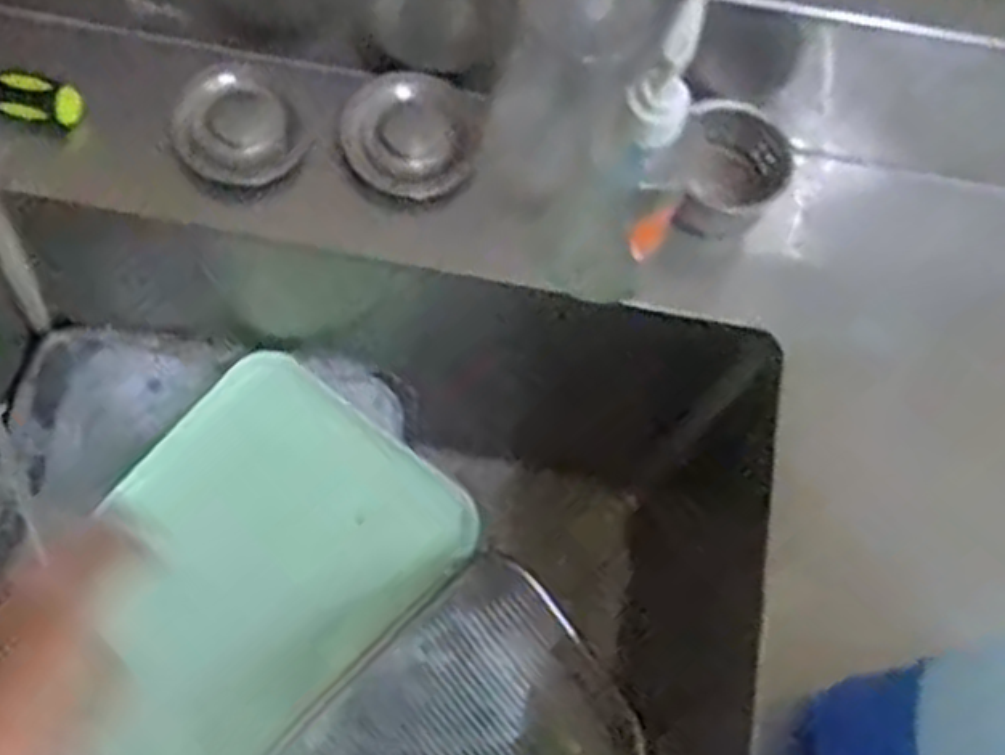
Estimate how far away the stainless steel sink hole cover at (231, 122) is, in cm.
69.8
